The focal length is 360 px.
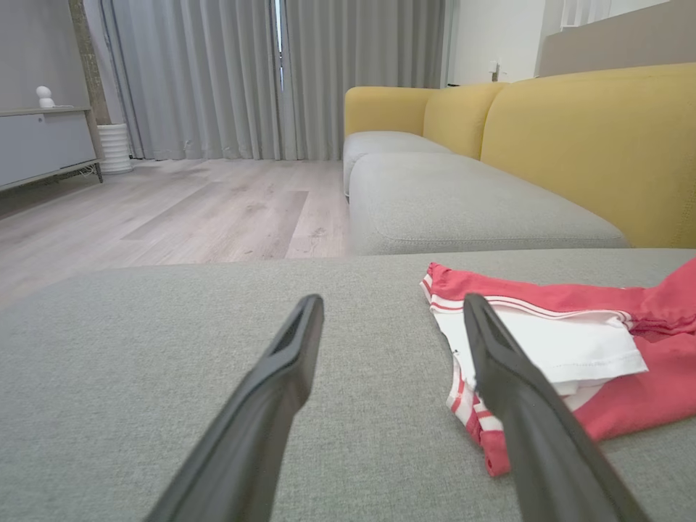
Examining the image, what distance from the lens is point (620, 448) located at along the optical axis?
184mm

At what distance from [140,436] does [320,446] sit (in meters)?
0.11

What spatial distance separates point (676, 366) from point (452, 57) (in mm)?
3318

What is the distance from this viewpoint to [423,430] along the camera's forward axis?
0.21 meters

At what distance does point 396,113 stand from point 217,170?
61.32 inches

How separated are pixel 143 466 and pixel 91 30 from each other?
4068mm

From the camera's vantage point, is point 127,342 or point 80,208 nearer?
point 127,342

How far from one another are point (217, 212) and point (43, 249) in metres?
0.73

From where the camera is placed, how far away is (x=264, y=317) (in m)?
0.32

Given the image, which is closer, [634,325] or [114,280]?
[634,325]

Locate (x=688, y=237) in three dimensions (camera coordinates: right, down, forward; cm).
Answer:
(66.2, -4.9, 60.2)

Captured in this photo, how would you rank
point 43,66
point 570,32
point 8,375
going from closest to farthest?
1. point 8,375
2. point 570,32
3. point 43,66

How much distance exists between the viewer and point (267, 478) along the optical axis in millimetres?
64

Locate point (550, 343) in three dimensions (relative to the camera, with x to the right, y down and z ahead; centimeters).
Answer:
(14.1, 5.7, 22.8)

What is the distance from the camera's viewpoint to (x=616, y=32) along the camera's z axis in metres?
1.11

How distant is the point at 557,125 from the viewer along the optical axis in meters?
0.99

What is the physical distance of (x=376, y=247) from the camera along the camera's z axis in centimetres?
68.0

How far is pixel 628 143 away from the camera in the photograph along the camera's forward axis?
2.352ft

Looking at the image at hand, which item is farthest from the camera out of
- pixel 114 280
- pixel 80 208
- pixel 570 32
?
pixel 80 208

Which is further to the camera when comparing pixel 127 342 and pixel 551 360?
pixel 127 342

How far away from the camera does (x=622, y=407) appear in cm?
19.7

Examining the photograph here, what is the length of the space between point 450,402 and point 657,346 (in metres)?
0.18

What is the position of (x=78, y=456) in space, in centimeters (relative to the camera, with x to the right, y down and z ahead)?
(-15.2, 11.1, 20.7)
